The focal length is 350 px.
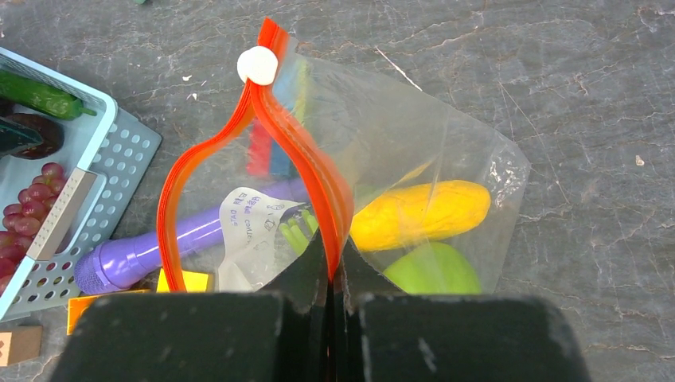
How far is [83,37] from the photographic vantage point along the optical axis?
41.1cm

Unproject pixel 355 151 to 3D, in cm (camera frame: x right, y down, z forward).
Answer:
(1.9, -4.0, 33.7)

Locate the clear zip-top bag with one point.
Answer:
(414, 152)

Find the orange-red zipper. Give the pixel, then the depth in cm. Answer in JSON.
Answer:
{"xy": [314, 186], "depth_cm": 10.9}

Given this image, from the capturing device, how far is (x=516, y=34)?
336mm

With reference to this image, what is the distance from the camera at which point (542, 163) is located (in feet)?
1.018

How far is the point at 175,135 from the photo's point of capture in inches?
14.47

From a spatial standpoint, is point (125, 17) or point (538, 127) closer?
point (538, 127)

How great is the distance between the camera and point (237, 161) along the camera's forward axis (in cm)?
34.7

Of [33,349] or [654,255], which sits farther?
[33,349]

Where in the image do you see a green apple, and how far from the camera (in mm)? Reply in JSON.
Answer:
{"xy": [434, 271], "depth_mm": 270}

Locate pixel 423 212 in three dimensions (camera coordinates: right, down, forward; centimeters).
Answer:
(7.2, 1.6, 28.5)

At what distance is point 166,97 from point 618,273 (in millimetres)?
467

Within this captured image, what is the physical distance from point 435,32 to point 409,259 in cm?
23.3

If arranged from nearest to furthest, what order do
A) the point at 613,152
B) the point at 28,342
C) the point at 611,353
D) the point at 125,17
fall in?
the point at 611,353 < the point at 613,152 < the point at 28,342 < the point at 125,17

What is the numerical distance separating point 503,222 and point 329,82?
21.4 centimetres

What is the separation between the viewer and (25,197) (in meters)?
0.344

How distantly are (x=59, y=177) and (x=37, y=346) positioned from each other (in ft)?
0.562

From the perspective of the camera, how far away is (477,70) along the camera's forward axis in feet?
1.099

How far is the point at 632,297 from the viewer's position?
281 millimetres
